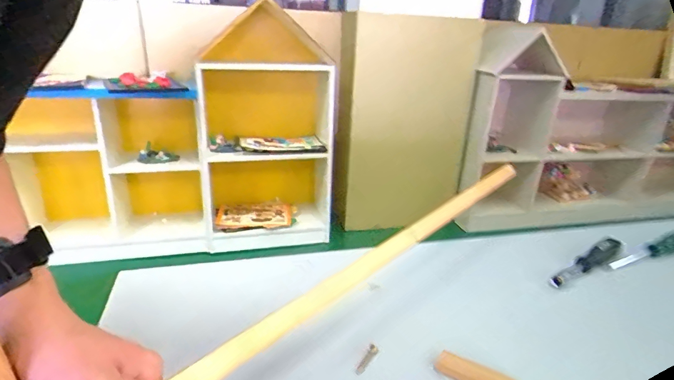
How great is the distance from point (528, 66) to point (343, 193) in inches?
52.20

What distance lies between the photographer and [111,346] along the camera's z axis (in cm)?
28.6

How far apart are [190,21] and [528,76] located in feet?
6.48

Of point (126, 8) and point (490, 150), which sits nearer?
point (126, 8)

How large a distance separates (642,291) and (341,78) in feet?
5.97

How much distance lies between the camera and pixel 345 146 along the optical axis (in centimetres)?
223.3

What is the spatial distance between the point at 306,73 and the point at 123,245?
1.31 meters

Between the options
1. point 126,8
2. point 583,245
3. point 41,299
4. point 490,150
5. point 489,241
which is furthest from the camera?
point 490,150

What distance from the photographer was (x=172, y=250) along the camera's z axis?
2.13m

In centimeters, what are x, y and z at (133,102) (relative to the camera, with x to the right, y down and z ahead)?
(-104.1, -44.8, 210.0)

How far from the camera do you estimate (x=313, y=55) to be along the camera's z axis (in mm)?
2163

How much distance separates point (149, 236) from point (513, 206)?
6.680 ft

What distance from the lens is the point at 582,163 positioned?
256.6cm

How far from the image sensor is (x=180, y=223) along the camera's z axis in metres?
2.21

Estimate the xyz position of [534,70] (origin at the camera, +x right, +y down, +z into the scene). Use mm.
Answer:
(1152, -698, 2393)

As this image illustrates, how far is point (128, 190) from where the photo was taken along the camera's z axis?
2.24 metres

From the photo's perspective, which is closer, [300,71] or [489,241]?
[489,241]

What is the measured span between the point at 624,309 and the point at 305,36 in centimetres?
175.5

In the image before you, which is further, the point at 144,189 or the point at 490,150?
the point at 490,150

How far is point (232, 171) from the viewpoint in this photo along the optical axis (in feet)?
8.45

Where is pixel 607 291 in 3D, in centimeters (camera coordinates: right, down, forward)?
(37.9, 14.2, 57.5)

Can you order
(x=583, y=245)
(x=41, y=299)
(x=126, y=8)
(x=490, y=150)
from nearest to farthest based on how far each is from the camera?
(x=41, y=299), (x=583, y=245), (x=126, y=8), (x=490, y=150)

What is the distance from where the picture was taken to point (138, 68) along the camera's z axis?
214.2cm
